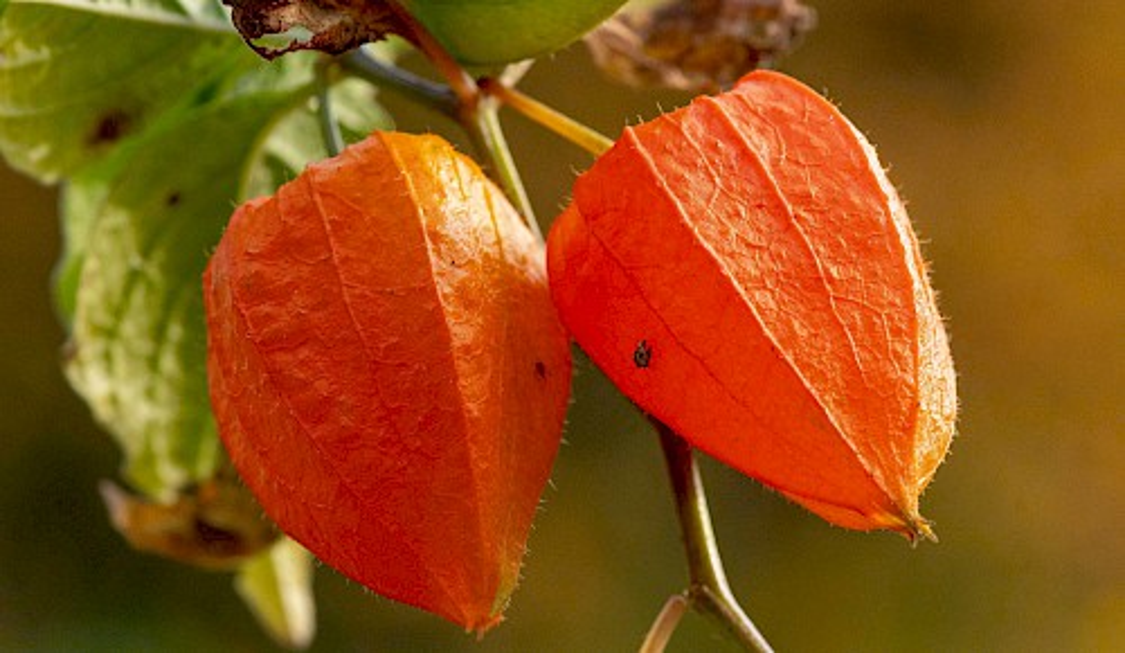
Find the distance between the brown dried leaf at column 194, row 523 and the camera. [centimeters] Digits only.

30.7

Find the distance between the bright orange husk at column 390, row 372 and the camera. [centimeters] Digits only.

21.6

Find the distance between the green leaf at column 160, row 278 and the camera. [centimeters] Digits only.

30.2

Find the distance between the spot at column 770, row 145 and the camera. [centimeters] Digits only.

22.5

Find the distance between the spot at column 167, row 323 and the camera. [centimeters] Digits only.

30.6

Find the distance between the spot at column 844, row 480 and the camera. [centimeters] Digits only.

21.4

